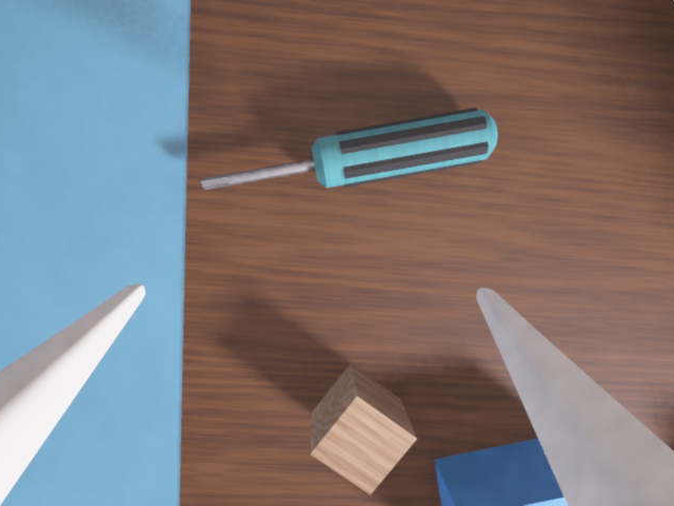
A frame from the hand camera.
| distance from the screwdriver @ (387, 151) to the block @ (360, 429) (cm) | 10.1 |
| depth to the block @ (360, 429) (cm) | 13.9 |
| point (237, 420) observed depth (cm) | 16.6 |
